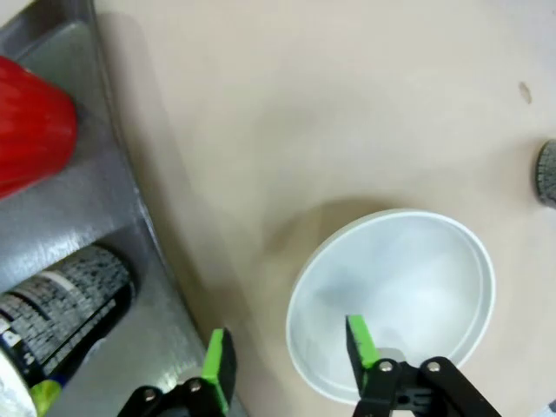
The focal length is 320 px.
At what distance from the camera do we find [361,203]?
17.9 cm

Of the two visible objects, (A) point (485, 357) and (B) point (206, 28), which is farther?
(A) point (485, 357)

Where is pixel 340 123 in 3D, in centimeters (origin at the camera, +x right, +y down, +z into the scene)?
(3.9, -5.1, 16.8)

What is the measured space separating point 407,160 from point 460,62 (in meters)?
0.082

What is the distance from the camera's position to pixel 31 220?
15.6 centimetres

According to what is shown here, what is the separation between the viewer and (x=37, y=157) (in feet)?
0.375

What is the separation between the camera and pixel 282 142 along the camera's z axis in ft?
0.550

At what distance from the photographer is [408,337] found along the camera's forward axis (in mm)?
168

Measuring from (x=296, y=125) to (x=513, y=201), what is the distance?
0.176 meters

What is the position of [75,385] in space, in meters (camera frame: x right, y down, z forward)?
(-0.154, 0.133, 0.187)

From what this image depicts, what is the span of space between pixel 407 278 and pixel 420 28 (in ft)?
0.518

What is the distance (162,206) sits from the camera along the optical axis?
0.170 m

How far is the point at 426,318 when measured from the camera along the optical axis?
0.172 metres

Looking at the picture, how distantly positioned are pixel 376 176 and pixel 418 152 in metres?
0.032

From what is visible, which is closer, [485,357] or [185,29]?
[185,29]

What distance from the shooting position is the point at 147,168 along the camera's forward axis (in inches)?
6.48

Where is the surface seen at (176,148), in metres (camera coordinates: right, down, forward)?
(-0.051, -0.037, 0.164)

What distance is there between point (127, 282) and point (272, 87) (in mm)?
136

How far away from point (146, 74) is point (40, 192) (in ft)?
0.310

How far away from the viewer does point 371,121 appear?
0.556 feet
